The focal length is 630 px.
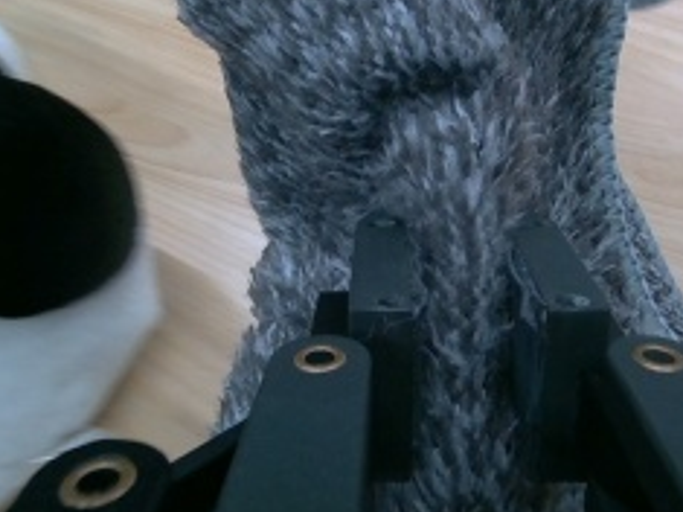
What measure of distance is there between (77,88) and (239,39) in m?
0.242

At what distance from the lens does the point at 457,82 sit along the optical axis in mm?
93

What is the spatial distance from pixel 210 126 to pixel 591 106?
19.5 cm

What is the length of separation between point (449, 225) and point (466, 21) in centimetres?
3.1

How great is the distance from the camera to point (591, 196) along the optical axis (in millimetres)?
118

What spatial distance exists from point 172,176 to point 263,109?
173 mm

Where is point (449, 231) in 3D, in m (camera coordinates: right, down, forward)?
(0.016, -0.004, 0.090)

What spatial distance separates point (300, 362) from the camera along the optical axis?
71 mm

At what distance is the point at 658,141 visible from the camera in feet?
0.728

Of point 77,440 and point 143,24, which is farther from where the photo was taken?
point 143,24

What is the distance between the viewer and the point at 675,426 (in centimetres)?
5.8

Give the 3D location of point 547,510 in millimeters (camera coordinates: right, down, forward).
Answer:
(28, 34, 84)

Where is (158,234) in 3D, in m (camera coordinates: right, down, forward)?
(-0.071, -0.009, 0.256)

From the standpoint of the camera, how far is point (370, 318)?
7.6 centimetres

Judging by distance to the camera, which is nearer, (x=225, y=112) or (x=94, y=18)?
(x=225, y=112)

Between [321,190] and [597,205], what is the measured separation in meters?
0.054

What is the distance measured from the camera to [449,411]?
0.086 metres

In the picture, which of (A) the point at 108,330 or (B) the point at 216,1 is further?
(A) the point at 108,330

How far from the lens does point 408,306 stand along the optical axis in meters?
0.076

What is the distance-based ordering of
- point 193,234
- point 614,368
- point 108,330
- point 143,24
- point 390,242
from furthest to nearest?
point 143,24, point 193,234, point 108,330, point 390,242, point 614,368

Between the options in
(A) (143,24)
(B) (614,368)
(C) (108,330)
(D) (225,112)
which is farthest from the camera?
(A) (143,24)

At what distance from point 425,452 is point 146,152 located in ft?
0.748

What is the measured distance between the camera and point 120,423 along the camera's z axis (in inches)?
8.68
